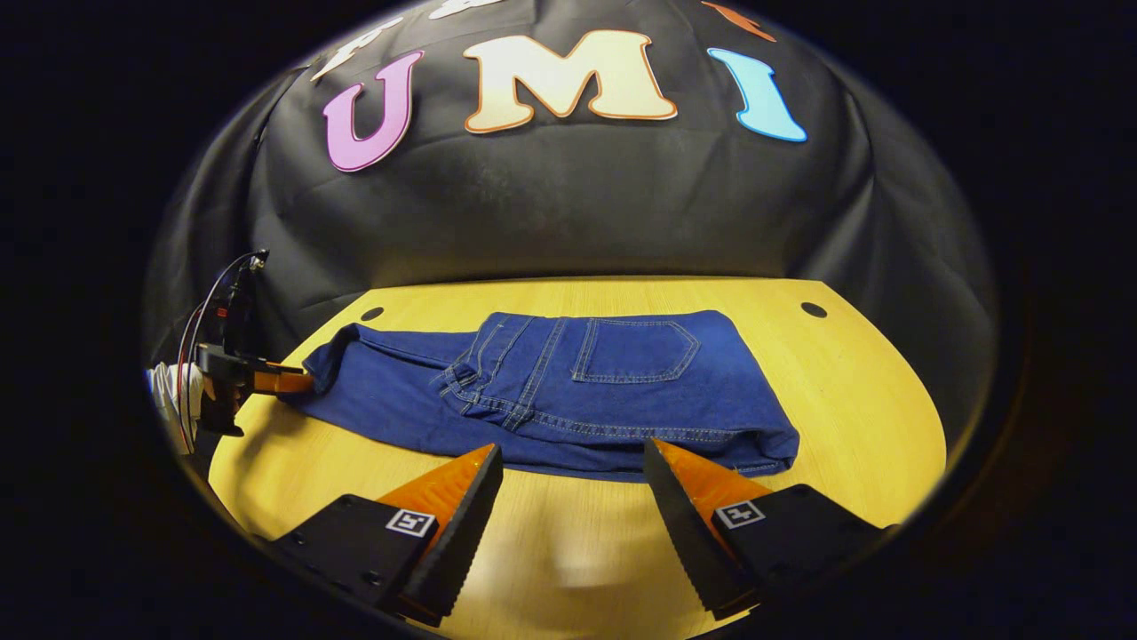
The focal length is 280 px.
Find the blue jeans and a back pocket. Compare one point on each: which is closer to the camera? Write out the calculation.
Blue jeans: at (562, 388), depth ≈ 26.1 cm
Back pocket: at (637, 352), depth ≈ 29.1 cm
Comparison: 26.1 < 29.1
Closer: blue jeans
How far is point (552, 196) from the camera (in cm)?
45.4
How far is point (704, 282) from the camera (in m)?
0.498
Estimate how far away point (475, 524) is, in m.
0.081
